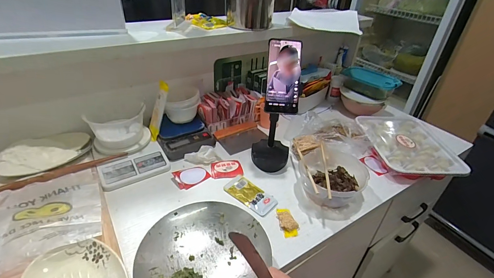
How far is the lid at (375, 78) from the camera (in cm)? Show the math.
Opposite edges: (344, 69), (399, 86)
Physical size ≈ 19.8 cm
Size in the image = sqrt((399 - 344)^2 + (86 - 69)^2) = 58 px
Focal length ≈ 270 px
Depth = focal length * physical size / size in the image = 270 * 19.8 / 58 = 92.2 cm
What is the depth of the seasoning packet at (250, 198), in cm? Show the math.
Opposite edges: (230, 181), (271, 210)
Physical size ≈ 11.9 cm
Size in the image = sqrt((271 - 230)^2 + (210 - 181)^2) = 50 px
Depth = focal length * physical size / size in the image = 270 * 11.9 / 50 = 64.3 cm
